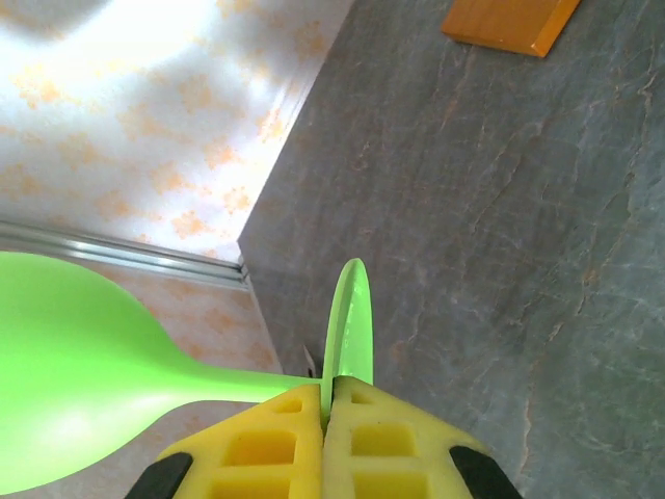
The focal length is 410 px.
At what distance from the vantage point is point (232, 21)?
0.564 m

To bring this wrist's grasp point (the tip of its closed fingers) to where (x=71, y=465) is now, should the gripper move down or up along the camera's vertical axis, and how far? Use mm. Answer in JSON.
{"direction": "down", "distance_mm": 27}

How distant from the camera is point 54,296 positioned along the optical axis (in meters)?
0.122

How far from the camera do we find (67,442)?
11.1cm

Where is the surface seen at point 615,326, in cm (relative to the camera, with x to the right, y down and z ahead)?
(17.5, 4.7, 24.6)

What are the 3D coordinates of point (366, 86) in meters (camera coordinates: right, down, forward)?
(0.050, -0.210, 0.524)

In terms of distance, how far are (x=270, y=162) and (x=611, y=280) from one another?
55.5cm

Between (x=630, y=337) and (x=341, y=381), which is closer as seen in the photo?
(x=341, y=381)

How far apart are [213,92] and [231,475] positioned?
0.631 m

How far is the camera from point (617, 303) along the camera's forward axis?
0.814ft

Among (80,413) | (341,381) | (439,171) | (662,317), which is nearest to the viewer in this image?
(341,381)

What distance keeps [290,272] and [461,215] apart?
0.288 meters

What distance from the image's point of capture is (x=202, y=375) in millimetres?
119

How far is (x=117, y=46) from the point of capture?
0.532m

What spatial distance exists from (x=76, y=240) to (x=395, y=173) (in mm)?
509

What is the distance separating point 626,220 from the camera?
0.833ft

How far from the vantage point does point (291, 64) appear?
0.624m

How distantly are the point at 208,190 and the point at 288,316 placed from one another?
0.903 ft

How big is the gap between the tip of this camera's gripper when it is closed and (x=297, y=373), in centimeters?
44.1

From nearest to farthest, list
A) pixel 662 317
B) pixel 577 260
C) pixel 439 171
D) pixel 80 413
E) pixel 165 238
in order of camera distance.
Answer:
pixel 80 413 < pixel 662 317 < pixel 577 260 < pixel 439 171 < pixel 165 238

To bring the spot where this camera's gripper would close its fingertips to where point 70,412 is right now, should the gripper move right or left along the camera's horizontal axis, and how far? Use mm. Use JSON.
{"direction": "left", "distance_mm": 71}

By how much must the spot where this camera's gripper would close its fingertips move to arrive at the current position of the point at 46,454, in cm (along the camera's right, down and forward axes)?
(-7.8, 2.1, 1.6)

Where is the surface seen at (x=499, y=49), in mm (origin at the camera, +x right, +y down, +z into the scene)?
(153, -179, 361)

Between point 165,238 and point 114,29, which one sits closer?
point 114,29

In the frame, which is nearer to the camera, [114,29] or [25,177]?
[114,29]

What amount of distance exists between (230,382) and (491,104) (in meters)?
0.337

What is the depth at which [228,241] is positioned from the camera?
0.764m
